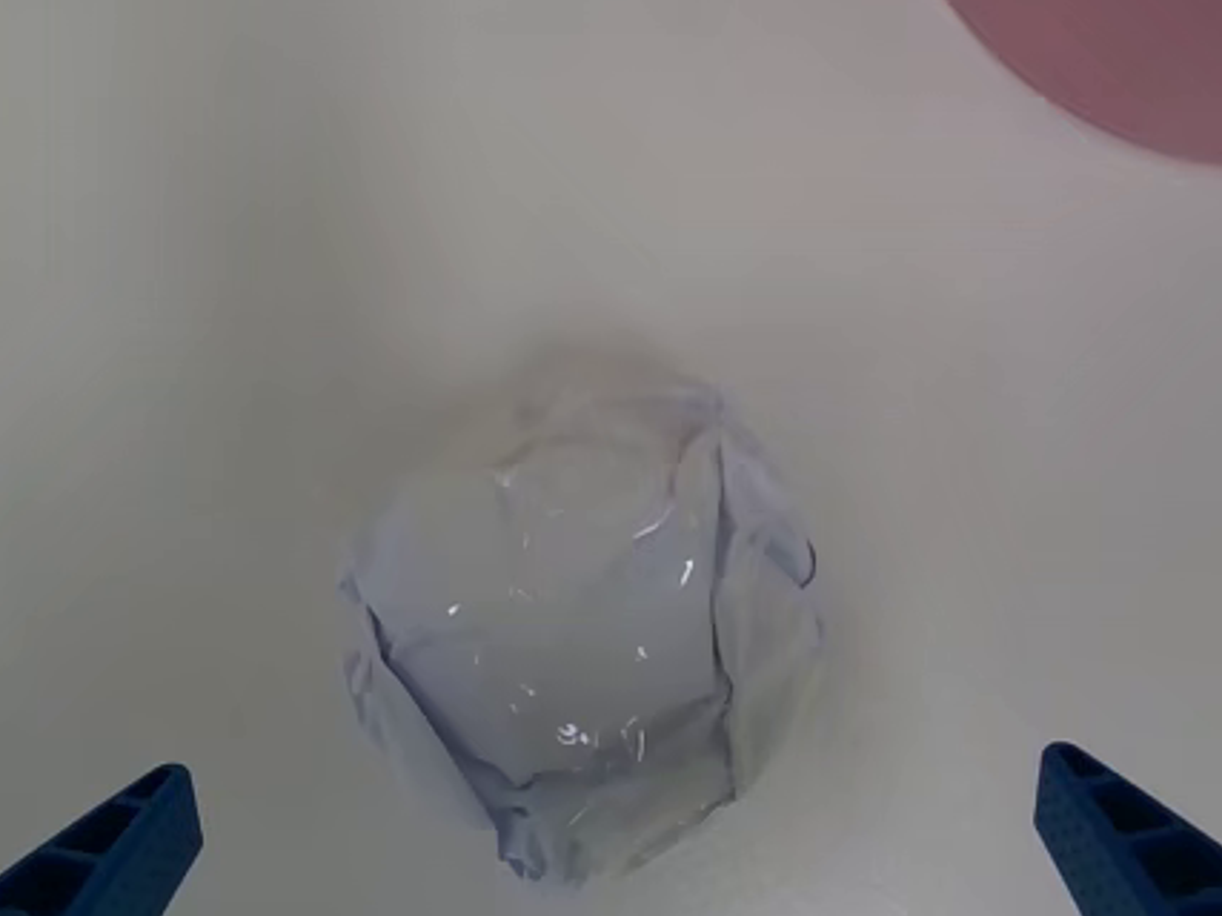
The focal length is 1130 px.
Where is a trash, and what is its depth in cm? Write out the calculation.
Pixel: (585, 651)
Edges: (425, 792), (756, 444)
Size in the image = √((756 − 425)² + (792 − 444)²) = 480 px
Actual size ≈ 6.7 cm
Distance = focal length × actual size ÷ size in the image = 1130 × 6.7 ÷ 480 = 15.8 cm
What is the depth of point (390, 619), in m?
0.15
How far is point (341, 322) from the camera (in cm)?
22.6
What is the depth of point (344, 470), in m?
0.22
